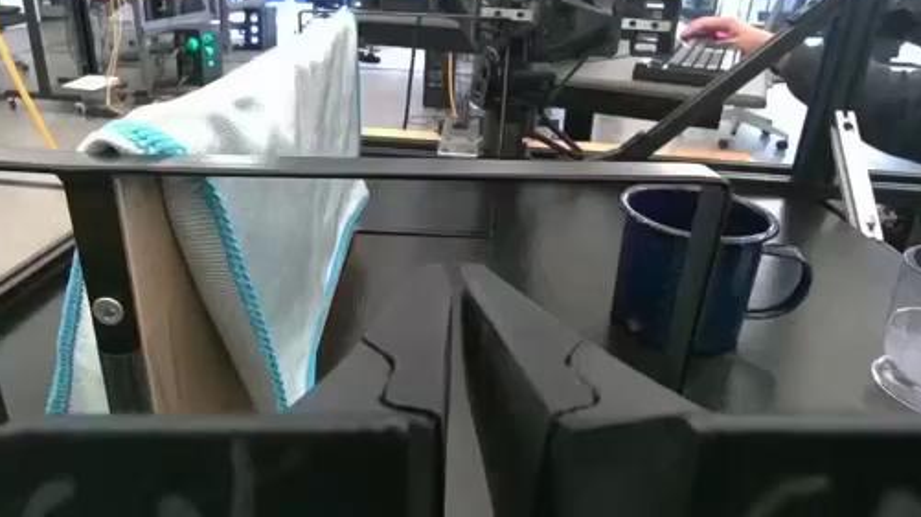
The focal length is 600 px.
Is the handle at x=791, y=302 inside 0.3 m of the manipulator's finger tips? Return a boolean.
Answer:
false
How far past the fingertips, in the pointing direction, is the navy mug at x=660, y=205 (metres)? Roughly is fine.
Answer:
Roughly 0.32 m ahead of the tips.
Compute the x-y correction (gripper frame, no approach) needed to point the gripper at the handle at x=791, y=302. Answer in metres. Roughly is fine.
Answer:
The alignment correction needed for the handle at x=791, y=302 in the gripper's own frame is 0.28 m to the right and 0.17 m down.
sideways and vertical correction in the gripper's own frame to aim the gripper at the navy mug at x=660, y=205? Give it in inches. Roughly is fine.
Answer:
Shift 7 in to the right and 4 in down.
